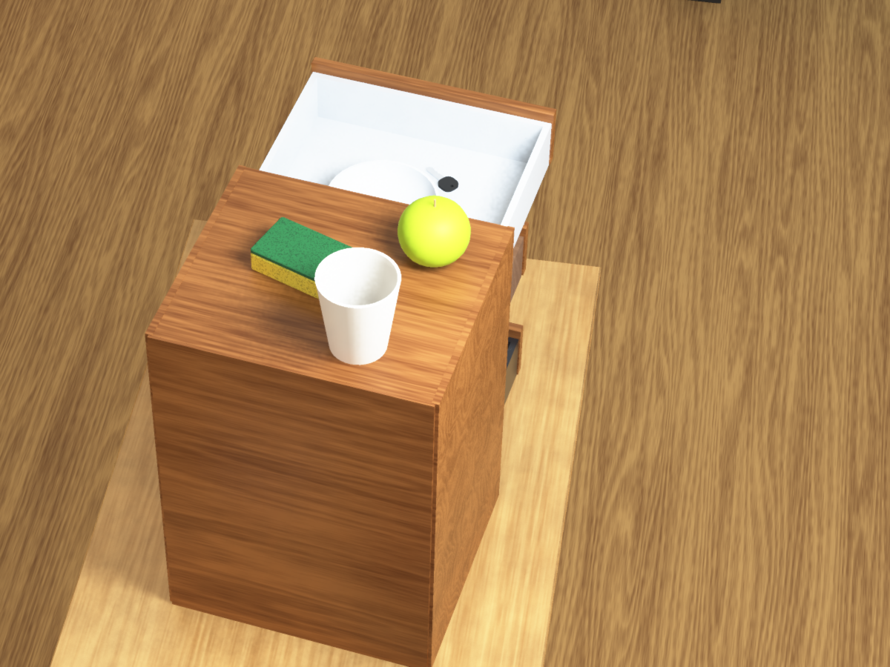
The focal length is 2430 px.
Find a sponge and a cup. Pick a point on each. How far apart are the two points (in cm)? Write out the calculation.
Sponge: at (293, 254), depth ≈ 262.7 cm
Cup: at (357, 302), depth ≈ 258.0 cm
Gap across the image ≈ 8.9 cm
Depth gap = 262.7 − 258.0 = 4.7 cm
Total distance = √(gap across the image² + depth gap²) = √(8.9² + 4.7²) = 10.1 cm
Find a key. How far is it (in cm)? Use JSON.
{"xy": [443, 181], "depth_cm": 288.5}
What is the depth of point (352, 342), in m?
2.525
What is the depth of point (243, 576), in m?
2.824
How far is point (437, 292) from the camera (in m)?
2.636
